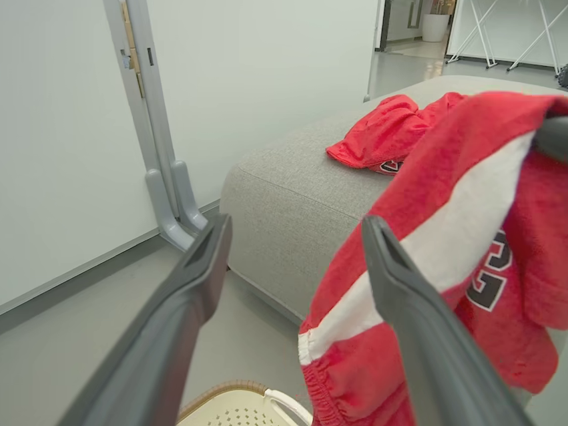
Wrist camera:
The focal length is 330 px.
From the viewpoint of this photo, the spot at pixel x=100, y=73 is 62.0 cm away.
From where the picture was taken, the spot at pixel x=10, y=300 is about 63.7 cm away.
The segment joining the spot at pixel x=461, y=348 and the spot at pixel x=467, y=19 has a length of 423.5 cm.
